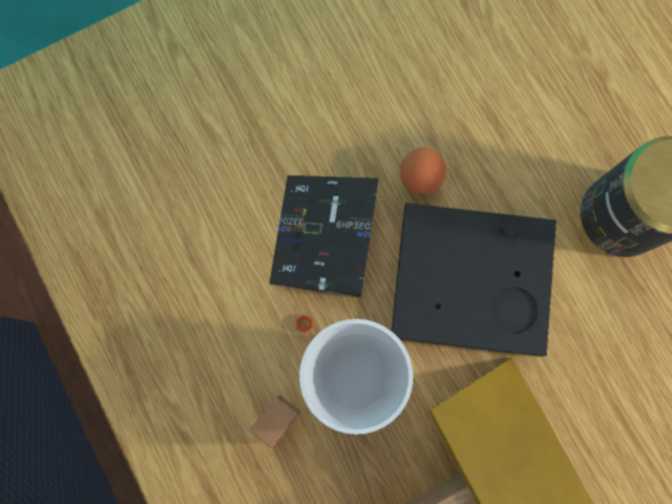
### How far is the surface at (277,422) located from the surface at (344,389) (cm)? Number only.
7.4

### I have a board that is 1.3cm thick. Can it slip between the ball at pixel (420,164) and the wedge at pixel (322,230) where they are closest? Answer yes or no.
Yes

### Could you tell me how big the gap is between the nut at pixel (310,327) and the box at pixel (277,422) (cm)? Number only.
5.5

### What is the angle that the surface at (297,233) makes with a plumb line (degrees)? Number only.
67

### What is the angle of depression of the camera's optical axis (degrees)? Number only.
80

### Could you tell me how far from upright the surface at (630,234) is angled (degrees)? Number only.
0

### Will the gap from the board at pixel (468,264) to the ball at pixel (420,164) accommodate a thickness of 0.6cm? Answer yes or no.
Yes

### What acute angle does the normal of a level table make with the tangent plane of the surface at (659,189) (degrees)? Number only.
90

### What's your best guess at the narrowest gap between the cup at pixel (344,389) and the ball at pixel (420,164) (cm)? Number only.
12.9

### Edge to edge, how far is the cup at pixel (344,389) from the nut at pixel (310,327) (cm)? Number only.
2.4

